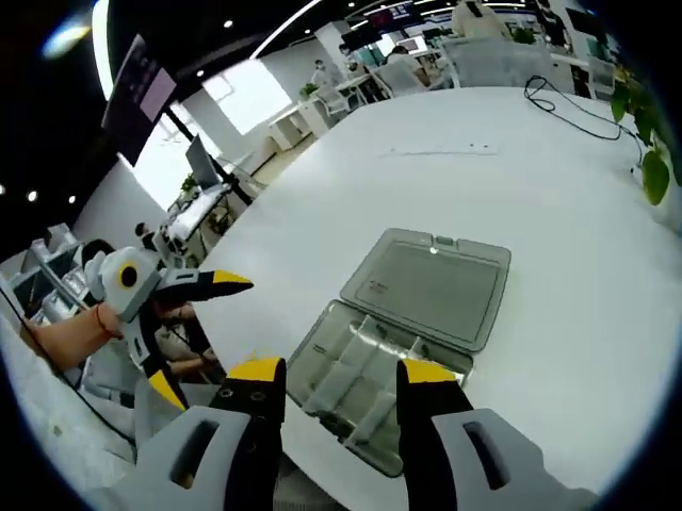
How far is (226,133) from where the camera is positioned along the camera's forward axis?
3.888 m

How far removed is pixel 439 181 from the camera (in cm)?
34.7

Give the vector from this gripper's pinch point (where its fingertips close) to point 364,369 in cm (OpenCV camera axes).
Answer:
(2.1, 5.5, 9.5)

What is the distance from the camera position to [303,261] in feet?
1.282

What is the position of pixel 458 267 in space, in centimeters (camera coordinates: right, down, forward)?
(12.4, 0.8, 21.7)

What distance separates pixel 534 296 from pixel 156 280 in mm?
424

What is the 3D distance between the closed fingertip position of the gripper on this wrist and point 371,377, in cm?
10.8

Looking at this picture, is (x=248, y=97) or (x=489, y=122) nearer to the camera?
(x=489, y=122)

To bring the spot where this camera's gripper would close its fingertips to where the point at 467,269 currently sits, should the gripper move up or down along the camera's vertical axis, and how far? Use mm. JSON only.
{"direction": "up", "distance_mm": 52}

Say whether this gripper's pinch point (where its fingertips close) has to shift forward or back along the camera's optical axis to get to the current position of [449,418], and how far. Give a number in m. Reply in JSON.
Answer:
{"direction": "back", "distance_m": 0.072}

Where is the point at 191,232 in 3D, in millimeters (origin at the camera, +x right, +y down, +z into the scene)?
(-518, -97, 650)

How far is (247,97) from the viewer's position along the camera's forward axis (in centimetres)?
385.2

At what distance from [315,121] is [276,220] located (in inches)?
141.82

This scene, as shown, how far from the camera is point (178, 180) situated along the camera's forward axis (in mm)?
3452

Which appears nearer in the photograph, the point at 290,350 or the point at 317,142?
the point at 290,350

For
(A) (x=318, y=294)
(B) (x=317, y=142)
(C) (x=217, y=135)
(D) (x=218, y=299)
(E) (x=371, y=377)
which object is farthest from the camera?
(C) (x=217, y=135)

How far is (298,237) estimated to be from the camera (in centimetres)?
44.7

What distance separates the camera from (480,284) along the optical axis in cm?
19.2

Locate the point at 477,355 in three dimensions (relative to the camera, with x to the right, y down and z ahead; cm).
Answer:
(13.0, 9.0, 17.3)

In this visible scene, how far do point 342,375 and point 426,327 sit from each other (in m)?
0.094

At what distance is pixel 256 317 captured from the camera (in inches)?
14.08

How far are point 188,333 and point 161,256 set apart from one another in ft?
4.600

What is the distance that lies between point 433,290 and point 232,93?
5.710m

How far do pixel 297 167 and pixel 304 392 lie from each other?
0.735m

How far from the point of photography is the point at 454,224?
11.03 inches

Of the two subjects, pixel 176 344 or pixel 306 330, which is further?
pixel 176 344

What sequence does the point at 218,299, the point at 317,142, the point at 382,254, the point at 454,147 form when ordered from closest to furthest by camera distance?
the point at 382,254
the point at 454,147
the point at 218,299
the point at 317,142
